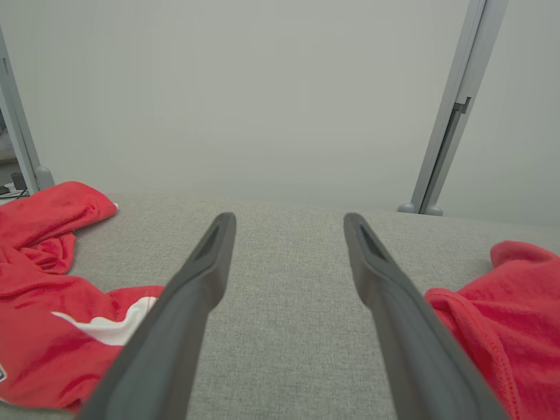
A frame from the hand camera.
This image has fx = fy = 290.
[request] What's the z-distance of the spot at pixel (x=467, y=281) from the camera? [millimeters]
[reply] 266 mm
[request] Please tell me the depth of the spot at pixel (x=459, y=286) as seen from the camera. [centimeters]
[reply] 26.0 cm
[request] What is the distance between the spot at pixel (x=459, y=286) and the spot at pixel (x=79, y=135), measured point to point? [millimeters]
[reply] 845 mm
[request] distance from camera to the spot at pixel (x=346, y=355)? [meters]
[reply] 0.200 m
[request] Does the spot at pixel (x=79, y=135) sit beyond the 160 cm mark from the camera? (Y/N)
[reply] N
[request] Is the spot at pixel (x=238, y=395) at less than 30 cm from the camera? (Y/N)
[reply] Y
